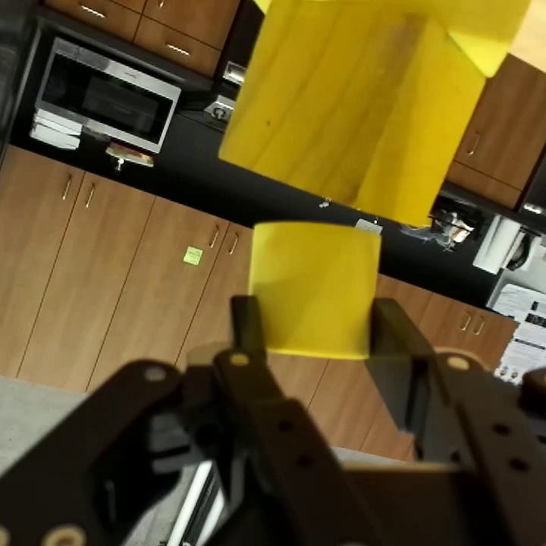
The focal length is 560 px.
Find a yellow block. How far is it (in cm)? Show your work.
Position in the image: (314, 258)
Endpoints: (306, 355), (318, 224)
Apparent size = sqrt((318 - 306)^2 + (355 - 224)^2) = 132 px
Real size: about 3.7 cm
Distance from the camera = focal length * real size / apparent size = 560 * 3.7 / 132 = 15.7 cm
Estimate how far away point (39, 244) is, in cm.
255.1
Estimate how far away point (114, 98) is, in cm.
245.0
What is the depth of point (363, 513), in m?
0.07
